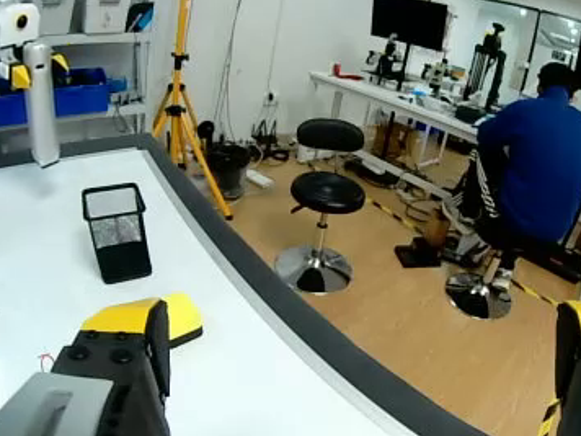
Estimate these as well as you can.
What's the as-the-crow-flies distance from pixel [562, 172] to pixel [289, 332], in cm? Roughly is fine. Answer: 121 centimeters
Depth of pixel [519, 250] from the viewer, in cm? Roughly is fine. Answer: 127 centimeters
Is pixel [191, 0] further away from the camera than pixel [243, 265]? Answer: Yep
